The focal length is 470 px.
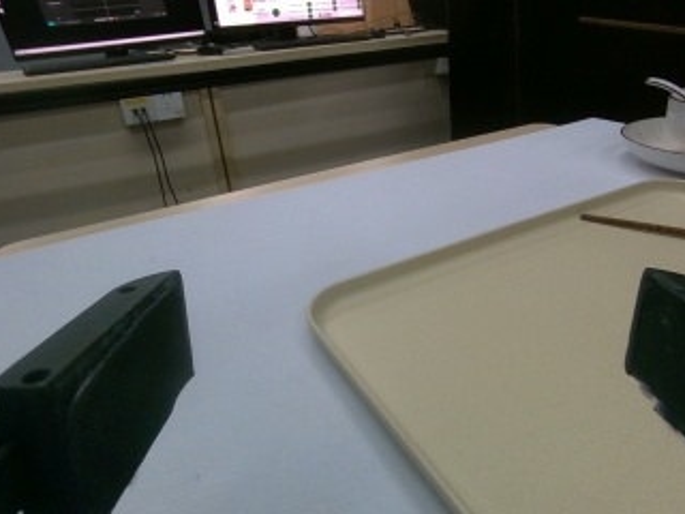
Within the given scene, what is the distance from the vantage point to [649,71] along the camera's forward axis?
100.3cm

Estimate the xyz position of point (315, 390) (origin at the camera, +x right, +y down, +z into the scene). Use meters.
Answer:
(-0.014, 0.070, 0.244)

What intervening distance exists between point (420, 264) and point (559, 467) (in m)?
0.170

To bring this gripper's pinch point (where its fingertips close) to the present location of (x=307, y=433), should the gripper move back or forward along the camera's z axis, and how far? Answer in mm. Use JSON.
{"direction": "forward", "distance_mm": 106}

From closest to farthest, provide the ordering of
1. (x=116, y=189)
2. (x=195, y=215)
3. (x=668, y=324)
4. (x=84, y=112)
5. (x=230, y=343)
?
(x=668, y=324) → (x=230, y=343) → (x=195, y=215) → (x=84, y=112) → (x=116, y=189)

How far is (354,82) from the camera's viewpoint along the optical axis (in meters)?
1.629

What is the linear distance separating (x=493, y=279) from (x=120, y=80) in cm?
133.6

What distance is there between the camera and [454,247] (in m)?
0.342

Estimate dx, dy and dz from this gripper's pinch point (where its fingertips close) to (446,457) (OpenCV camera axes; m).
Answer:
(0.031, 0.079, 0.085)

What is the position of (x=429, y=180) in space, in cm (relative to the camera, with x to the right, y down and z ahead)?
(9.5, -8.3, 50.5)

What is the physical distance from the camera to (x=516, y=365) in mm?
242

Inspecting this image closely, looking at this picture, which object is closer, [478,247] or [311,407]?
[311,407]

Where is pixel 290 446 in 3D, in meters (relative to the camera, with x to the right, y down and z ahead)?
(-0.024, 0.087, 0.214)

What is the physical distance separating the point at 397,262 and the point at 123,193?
4.348 ft

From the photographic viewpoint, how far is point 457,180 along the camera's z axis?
19.58 inches

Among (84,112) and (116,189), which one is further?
(116,189)

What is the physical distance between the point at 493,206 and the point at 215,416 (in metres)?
0.312

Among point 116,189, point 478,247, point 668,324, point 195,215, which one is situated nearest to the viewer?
point 668,324

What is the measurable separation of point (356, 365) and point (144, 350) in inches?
7.28

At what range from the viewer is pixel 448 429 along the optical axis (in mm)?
211

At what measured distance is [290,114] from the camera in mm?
1581

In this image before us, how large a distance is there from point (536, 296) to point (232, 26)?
1.619m

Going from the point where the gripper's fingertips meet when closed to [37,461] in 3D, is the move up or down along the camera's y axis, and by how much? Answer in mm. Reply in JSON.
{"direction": "down", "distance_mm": 18}

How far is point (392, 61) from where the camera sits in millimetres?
1604

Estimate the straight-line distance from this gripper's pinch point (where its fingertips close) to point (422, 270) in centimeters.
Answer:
22.3

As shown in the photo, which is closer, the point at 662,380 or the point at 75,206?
the point at 662,380

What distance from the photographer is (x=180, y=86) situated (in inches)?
54.24
